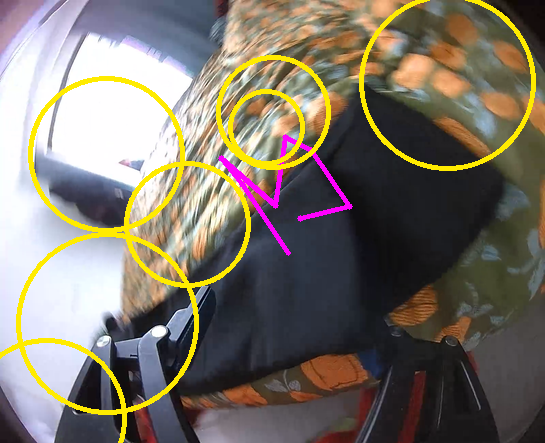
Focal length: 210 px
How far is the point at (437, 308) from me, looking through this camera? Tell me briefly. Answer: That's 0.08 m.
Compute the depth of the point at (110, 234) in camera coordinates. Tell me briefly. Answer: Around 2.24 m.
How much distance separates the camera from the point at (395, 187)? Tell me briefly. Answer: I'd estimate 0.10 m.
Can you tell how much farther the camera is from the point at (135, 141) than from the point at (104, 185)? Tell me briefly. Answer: 0.38 m more distance.
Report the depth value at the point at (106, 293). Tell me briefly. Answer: Depth: 1.78 m.
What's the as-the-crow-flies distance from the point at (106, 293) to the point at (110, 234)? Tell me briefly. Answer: 0.88 m or so.
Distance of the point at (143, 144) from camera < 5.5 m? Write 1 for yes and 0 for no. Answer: 1
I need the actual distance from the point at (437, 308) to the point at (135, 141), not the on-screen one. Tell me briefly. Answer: ~3.63 m
